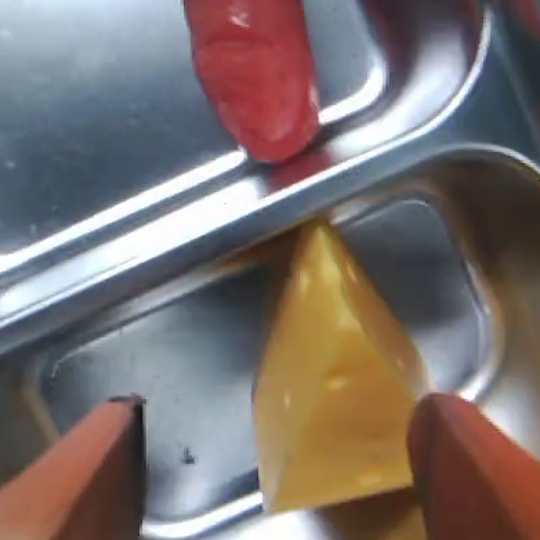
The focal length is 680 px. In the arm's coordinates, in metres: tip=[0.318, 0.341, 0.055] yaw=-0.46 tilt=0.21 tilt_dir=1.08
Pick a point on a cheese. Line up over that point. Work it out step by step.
Cheese: at (333, 377)
Where the gripper would land: (285, 404)
Gap right in the image ≈ 0.009 m
Gap up in the image ≈ 0.007 m
Image right, in the arm's axes = (cos(yaw), sin(yaw)) = (cos(-0.46), sin(-0.46)) = (0.896, -0.444)
Image up, in the arm's axes = (-sin(yaw), cos(yaw)) = (0.444, 0.896)
Move = gap right × image right + gap up × image up = 0.009 × (0.896, -0.444) + 0.007 × (0.444, 0.896) = (0.011, 0.002) m
Target = tip + move = (0.318, 0.341) + (0.011, 0.002) = (0.329, 0.343) m
Distance to move = √(0.011² + 0.002²) = 0.011 m
Lined up already (within 0.02 m)? 0.011 < 0.02, so yes
